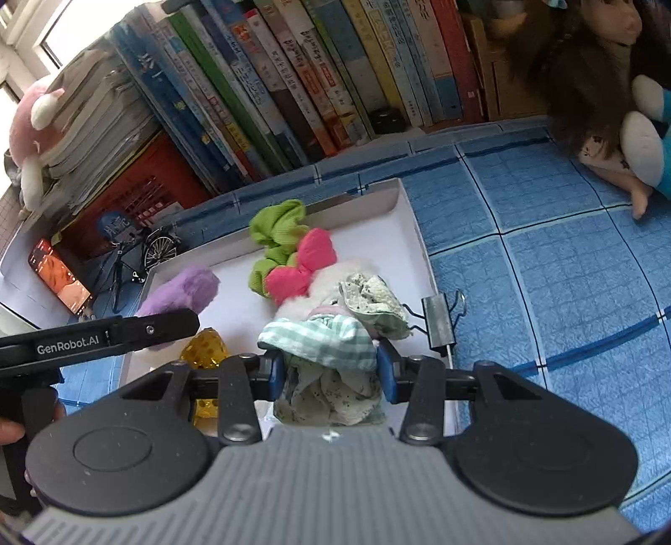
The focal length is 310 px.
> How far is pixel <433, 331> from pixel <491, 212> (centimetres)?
12.7 centimeters
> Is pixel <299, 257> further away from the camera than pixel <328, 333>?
yes
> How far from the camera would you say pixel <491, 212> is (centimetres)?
23.1 centimeters
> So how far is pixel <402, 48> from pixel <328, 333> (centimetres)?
32.0 centimeters
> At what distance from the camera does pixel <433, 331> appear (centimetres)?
16.6 centimeters
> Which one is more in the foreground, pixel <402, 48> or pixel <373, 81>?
pixel <402, 48>
